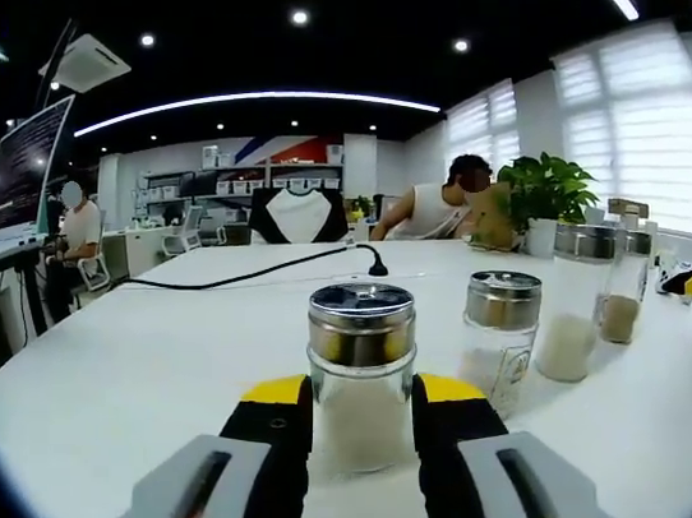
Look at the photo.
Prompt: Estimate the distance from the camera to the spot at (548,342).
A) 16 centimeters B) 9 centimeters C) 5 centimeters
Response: A)

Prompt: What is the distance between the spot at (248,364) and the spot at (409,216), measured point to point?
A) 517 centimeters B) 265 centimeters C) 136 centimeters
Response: C)

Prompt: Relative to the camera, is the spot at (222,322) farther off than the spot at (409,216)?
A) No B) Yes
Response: A)

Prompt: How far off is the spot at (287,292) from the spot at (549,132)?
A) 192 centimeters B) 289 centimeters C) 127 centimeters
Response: B)

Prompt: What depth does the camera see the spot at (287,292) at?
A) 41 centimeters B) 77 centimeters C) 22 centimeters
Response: A)

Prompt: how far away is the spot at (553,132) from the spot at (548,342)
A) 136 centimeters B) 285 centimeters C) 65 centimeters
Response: B)

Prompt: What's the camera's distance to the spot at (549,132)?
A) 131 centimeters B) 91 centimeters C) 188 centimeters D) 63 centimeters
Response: C)

